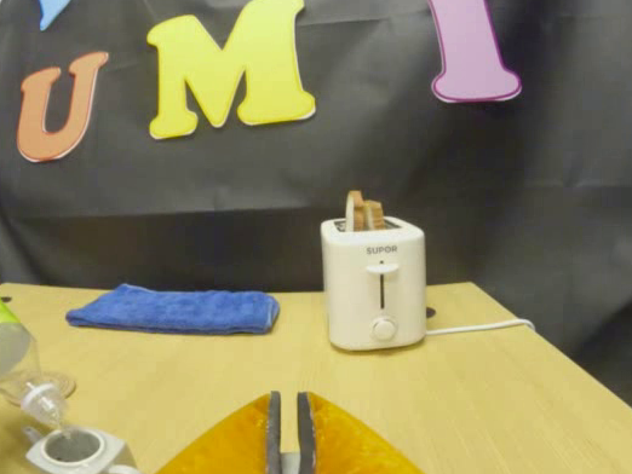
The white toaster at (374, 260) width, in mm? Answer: 128 mm
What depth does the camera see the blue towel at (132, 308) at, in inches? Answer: 26.3 in
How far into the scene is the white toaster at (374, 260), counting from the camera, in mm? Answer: 466 mm
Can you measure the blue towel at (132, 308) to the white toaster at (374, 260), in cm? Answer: 44.2 cm
